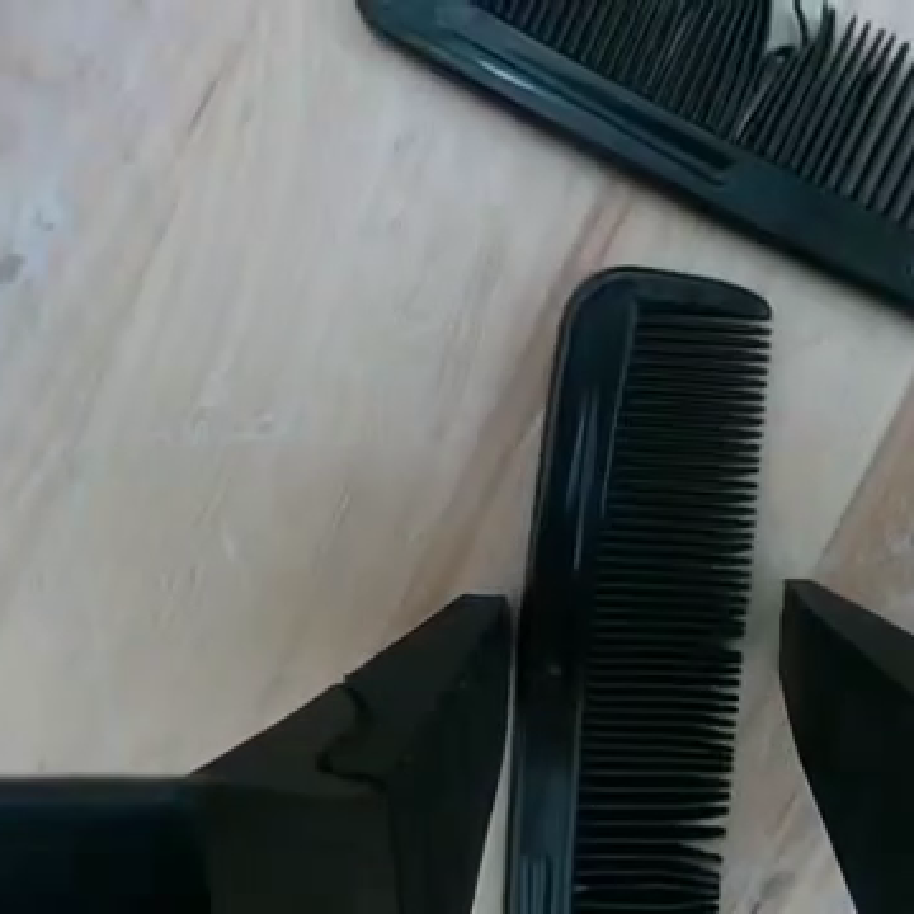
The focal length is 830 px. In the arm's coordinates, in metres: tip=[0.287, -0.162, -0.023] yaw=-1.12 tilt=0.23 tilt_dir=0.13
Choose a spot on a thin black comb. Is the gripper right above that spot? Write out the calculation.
Thin black comb: at (653, 420)
Where the gripper would land: (638, 609)
Error right in the image ≈ 0.000 m
Error up in the image ≈ 0.027 m
Image right, in the arm's axes = (cos(yaw), sin(yaw)) = (cos(-1.12), sin(-1.12)) = (0.436, -0.900)
Image up, in the arm's axes = (-sin(yaw), cos(yaw)) = (0.900, 0.436)
Move = error right × image right + error up × image up = 0.000 × (0.436, -0.900) + 0.027 × (0.900, 0.436) = (0.024, 0.012) m
Goal = tip + move = (0.287, -0.162) + (0.024, 0.012) = (0.311, -0.150) m
Distance to move = √(0.024² + 0.012²) = 0.027 m
Lined up (within 0.02 m)? 0.027 ≥ 0.02, so no
